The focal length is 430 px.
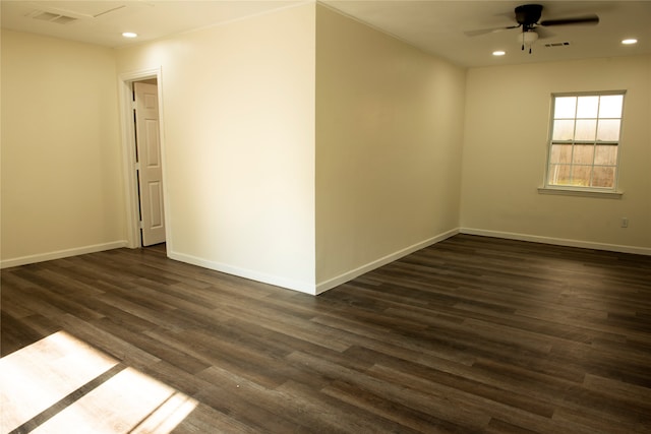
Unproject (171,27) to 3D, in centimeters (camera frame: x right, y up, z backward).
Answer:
(-157, 193, -444)

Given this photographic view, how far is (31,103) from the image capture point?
4.81m

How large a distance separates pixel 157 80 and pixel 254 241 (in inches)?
103

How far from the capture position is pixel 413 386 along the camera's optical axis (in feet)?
8.23

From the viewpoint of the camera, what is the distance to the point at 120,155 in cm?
563

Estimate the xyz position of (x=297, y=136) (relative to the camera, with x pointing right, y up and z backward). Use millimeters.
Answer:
(-249, 714, -3861)

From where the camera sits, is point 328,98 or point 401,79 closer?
point 328,98

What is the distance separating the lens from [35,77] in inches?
189

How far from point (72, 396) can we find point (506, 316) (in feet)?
10.2

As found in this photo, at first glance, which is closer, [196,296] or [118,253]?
[196,296]

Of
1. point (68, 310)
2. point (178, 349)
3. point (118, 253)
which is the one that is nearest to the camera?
point (178, 349)

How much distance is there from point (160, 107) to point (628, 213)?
614 centimetres

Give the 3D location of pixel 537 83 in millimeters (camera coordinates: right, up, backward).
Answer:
(3019, 1897, -6184)

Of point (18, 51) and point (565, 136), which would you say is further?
point (565, 136)

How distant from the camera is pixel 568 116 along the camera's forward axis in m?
6.17

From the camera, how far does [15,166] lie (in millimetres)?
4754

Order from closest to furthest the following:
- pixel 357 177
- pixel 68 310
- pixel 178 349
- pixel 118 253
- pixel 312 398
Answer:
1. pixel 312 398
2. pixel 178 349
3. pixel 68 310
4. pixel 357 177
5. pixel 118 253

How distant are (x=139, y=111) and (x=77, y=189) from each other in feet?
4.11

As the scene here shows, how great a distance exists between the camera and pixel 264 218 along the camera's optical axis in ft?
13.9

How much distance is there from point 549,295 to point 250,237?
2.94m

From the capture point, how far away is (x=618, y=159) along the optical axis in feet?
19.2

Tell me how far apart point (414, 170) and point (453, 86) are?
1.67m

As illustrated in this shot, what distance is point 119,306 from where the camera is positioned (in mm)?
3686
